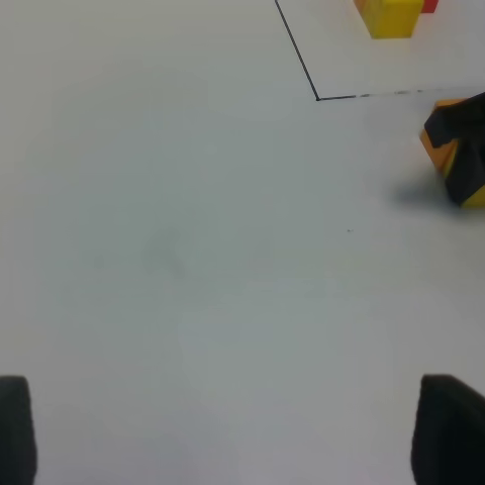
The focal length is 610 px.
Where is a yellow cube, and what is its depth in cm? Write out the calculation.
Pixel: (391, 19)
Endpoints: (363, 19), (417, 19)
Apparent size = 417 - 363 = 54 px
Physical size ~ 5.0 cm
Depth = focal length * physical size / apparent size = 610 * 5.0 / 54 = 56.5 cm
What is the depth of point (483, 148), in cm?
42.5
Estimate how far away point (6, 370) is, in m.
0.38
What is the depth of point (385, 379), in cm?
38.1
